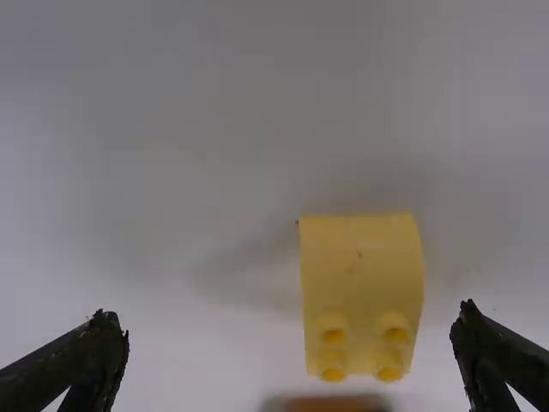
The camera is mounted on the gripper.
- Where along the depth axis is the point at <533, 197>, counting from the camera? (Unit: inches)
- 3.6 in
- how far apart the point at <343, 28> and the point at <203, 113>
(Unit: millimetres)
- 37 mm
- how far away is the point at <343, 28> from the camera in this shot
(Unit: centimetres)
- 7.1 cm
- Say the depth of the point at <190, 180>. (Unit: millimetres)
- 91 mm
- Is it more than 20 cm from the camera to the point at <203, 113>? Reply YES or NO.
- NO
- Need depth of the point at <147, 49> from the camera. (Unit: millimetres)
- 75 mm
